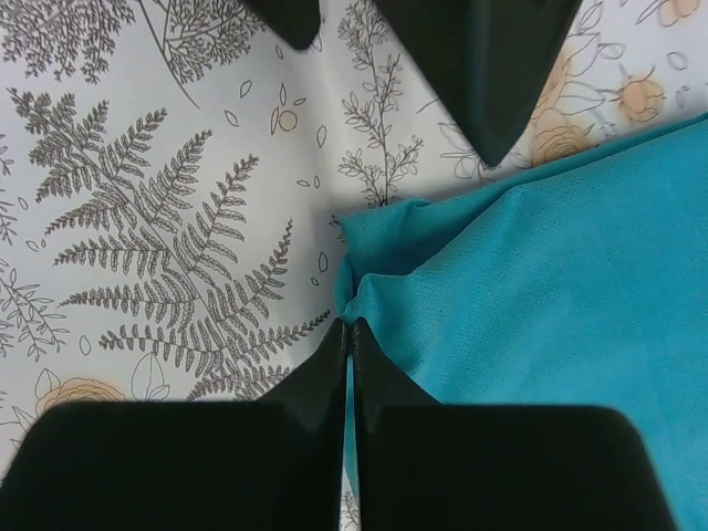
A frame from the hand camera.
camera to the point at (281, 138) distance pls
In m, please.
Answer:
0.170
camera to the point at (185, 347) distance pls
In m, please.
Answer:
0.191
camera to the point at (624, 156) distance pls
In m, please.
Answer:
0.169
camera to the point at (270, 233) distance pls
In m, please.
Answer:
0.180
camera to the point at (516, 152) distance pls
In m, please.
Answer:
0.180
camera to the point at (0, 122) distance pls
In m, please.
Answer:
0.158
